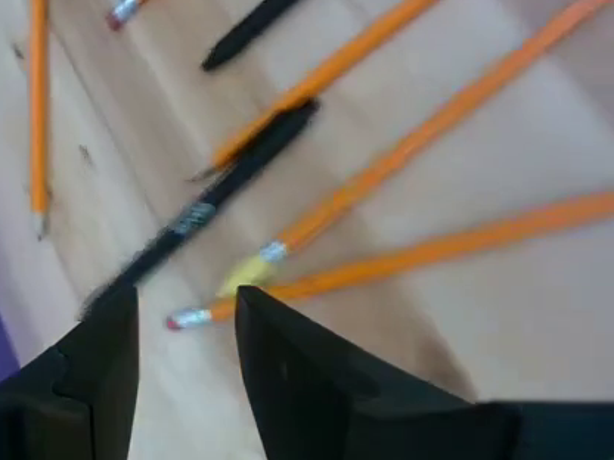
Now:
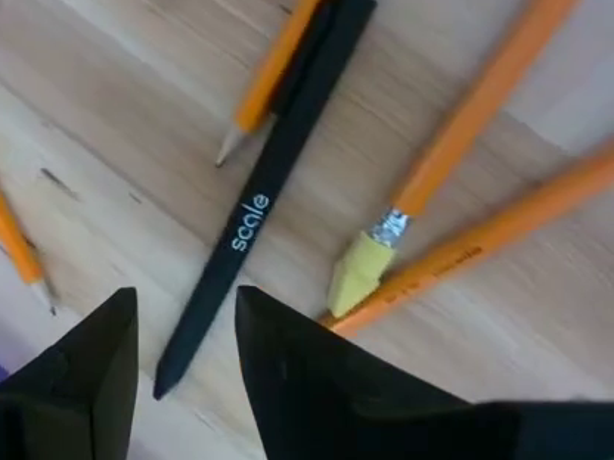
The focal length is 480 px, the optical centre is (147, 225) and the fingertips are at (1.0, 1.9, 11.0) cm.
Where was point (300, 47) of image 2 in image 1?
[259, 130]
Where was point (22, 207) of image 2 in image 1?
[56, 164]
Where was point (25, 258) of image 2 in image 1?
[41, 194]
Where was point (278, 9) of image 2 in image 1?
[257, 108]
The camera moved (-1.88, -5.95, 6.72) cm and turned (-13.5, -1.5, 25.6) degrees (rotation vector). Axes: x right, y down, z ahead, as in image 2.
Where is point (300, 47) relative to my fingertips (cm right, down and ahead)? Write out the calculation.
In image 1: (259, 130)
Lens distortion: small
Corrected for the turn = (259, 130) rotated by (13.5, 1.5, -25.6) degrees = (199, -40)
Parallax in x = 199 - 300 = -101 px
Pixels from centre = 199 - 147 = 52 px
Depth = (focal length * move right - pixels from centre * move ahead) / parallax = (480 * (-1.88) - 52 * 6.72) / (-101) = (-902.4 - 349.44) / (-101) = -1251.84 / (-101) = 12.4 cm
Right of the camera = (x - centre x) * depth / focal length = (300 - 147) * 12.4 / 480 = 4.0 cm
Down from the camera = (y - centre y) * depth / focal length = (47 - 225) * 12.4 / 480 = -4.6 cm
From the fingertips = (right, down, depth) - fingertips = (4.0, -4.6, 12.4) - (1.0, 1.9, 11.0) = (3.0, -6.5, 1.4) cm
Between the fingers? no
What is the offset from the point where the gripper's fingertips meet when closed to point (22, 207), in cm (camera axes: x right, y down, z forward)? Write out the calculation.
In image 1: (56, 164)
Lens distortion: small
Corrected for the turn = (56, 164) rotated by (13.5, 1.5, -25.6) degrees = (21, 94)
Parallax in y = 94 - 207 = -113 px
Pixels from centre = 94 - 225 = -131 px
Depth = (focal length * move down - pixels from centre * move ahead) / parallax = (480 * (-5.95) - (-131) * 6.72) / (-113) = (-2856 - (-880.32)) / (-113) = -1975.68 / (-113) = 17.5 cm
Right of the camera = (x - centre x) * depth / focal length = (22 - 147) * 17.5 / 480 = -4.6 cm
Down from the camera = (y - centre y) * depth / focal length = (207 - 225) * 17.5 / 480 = -0.7 cm
From the fingertips = (right, down, depth) - fingertips = (-4.6, -0.7, 17.5) - (1.0, 1.9, 11.0) = (-5.6, -2.6, 6.5) cm
Between the fingers? no
